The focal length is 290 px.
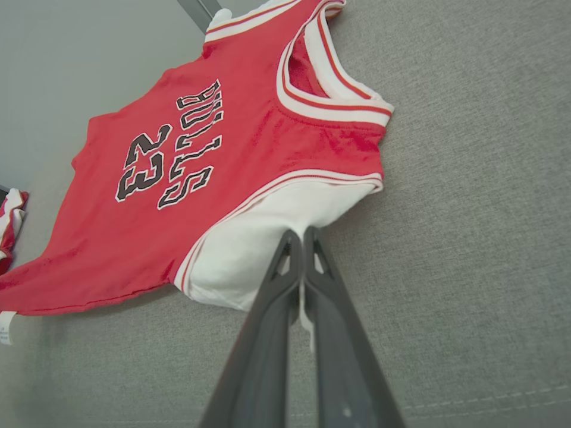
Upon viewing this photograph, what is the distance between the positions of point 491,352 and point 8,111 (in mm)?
1185

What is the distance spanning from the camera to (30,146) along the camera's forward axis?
93.4cm

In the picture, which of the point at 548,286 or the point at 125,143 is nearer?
the point at 548,286

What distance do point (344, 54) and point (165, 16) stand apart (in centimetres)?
63.7

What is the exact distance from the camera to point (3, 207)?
543 mm

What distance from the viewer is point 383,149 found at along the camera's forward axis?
19.0 centimetres

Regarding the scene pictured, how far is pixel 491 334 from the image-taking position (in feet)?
0.436

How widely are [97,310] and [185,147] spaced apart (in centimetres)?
17.9

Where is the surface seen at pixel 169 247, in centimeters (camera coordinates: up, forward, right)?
(-2.8, 24.0, -9.4)

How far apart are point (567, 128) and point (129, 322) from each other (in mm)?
331

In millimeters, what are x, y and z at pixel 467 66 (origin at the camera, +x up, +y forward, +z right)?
(95, 183, 118)

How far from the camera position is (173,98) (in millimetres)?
362

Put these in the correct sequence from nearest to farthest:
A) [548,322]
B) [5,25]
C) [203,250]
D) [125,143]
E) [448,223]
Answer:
[548,322], [448,223], [203,250], [125,143], [5,25]

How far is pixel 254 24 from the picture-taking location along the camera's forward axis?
32.7 centimetres

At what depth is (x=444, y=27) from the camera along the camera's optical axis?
206mm

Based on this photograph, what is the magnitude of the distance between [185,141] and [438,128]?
232 millimetres

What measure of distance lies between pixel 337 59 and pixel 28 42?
33.67 inches

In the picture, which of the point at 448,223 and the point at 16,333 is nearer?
the point at 448,223

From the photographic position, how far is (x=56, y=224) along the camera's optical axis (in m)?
0.385

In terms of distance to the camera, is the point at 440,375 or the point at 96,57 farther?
the point at 96,57

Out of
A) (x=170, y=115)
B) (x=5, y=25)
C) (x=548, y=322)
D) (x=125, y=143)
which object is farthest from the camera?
(x=5, y=25)

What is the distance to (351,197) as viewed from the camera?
0.151m

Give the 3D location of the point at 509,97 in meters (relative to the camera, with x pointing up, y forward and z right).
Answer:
(0.067, 0.163, 0.130)
